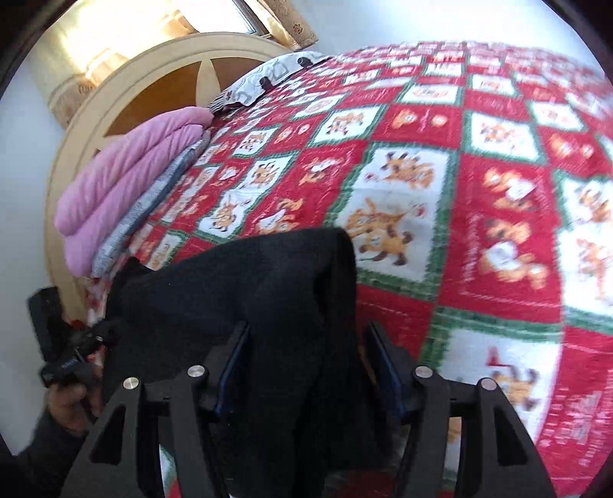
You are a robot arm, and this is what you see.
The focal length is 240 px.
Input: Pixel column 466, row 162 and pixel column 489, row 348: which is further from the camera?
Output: pixel column 466, row 162
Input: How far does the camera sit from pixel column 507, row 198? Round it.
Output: ~12 cm
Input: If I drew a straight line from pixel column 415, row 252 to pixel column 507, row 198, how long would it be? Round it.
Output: ~9 cm
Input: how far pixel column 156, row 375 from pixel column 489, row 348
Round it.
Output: ~23 cm
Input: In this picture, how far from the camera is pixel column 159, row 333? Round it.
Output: ~16 cm
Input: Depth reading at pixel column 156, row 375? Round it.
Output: ~15 cm
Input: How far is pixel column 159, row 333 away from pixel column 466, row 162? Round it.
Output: ~30 cm
